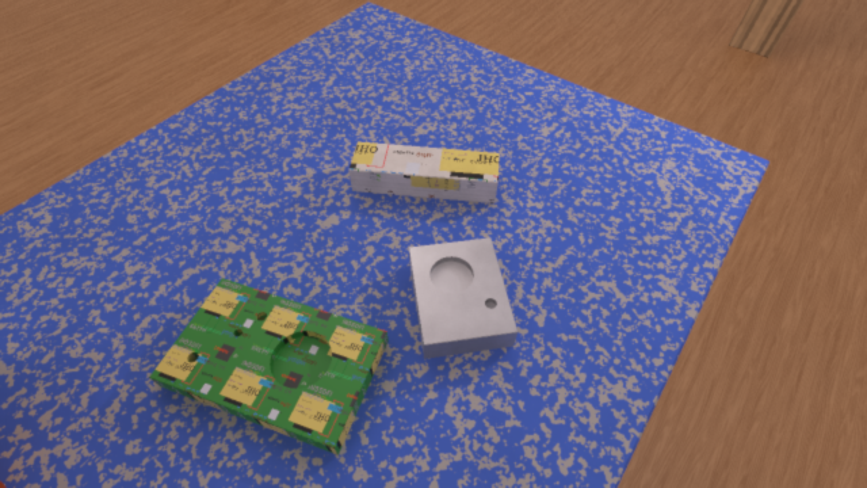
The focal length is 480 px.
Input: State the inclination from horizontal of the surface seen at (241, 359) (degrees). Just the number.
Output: 0
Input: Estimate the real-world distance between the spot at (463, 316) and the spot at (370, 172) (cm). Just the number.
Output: 17
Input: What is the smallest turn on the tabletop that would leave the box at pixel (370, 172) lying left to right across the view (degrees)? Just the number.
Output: 6
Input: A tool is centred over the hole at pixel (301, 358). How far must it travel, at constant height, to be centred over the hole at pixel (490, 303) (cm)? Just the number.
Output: 15
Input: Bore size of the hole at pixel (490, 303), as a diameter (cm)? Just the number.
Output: 1
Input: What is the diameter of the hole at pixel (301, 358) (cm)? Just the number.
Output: 5
